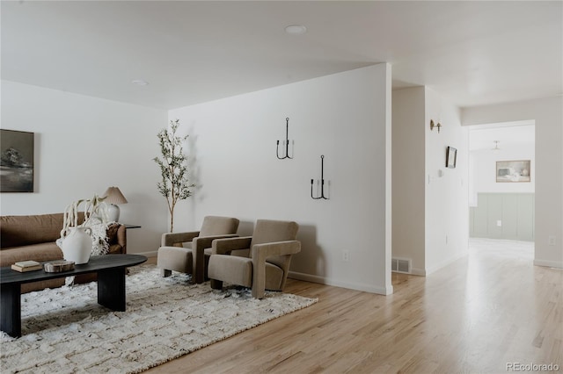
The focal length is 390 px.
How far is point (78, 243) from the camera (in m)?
3.328
